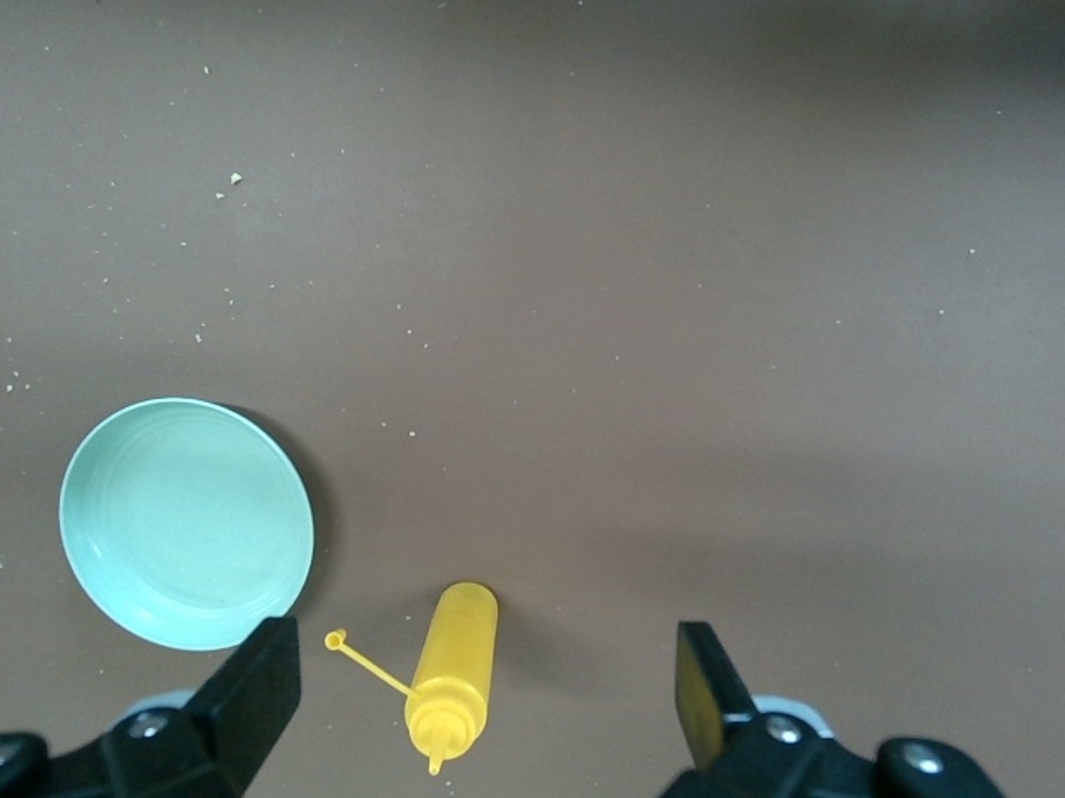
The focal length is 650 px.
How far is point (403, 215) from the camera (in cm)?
47.0
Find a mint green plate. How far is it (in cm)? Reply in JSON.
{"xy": [187, 524], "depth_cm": 50.6}
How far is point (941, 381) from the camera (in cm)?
46.5
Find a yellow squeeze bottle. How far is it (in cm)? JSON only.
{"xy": [445, 714], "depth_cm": 35.8}
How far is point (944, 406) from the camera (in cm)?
46.7
